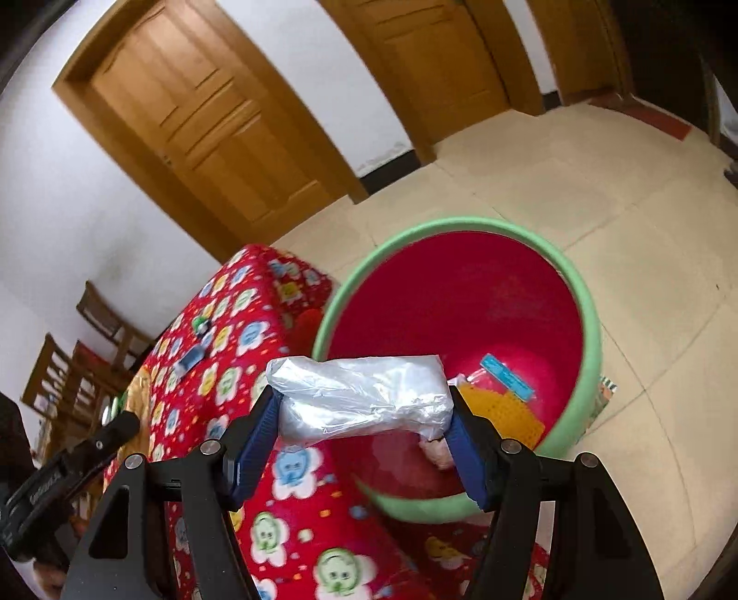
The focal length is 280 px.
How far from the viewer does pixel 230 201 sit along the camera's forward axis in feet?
5.07

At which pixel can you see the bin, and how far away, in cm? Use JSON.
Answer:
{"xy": [586, 369], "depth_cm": 11.3}

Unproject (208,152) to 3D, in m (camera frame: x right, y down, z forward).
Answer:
(-0.898, -0.954, 1.290)

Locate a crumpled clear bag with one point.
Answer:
(359, 396)

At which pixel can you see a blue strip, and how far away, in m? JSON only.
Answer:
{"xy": [505, 375], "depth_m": 0.331}

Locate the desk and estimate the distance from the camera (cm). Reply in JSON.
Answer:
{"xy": [295, 508], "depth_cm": 13.5}

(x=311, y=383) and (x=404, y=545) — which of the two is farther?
(x=404, y=545)

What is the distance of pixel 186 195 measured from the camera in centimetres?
138.7

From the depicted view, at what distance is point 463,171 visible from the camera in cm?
121.2

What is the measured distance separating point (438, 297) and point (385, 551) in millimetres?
254

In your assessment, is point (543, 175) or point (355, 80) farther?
point (355, 80)

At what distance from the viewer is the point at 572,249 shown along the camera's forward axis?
0.70 m

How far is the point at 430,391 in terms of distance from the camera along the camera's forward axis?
0.10m

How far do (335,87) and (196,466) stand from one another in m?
1.50

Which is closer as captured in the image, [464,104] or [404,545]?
[404,545]

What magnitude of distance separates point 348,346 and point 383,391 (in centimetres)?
19.2

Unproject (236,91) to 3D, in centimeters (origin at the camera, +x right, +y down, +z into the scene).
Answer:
(-67.7, -121.2, 107.3)

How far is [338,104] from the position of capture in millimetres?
1105

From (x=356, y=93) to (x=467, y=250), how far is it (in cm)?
131.6

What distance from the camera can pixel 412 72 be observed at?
1.17m

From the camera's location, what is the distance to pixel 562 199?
0.81m
